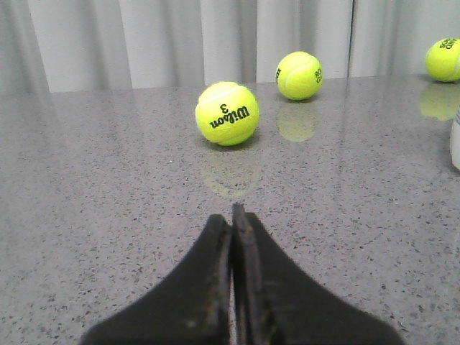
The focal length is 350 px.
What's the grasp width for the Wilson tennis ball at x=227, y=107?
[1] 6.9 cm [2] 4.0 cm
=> [1]
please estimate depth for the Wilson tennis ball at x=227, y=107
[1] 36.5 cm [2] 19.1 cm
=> [1]
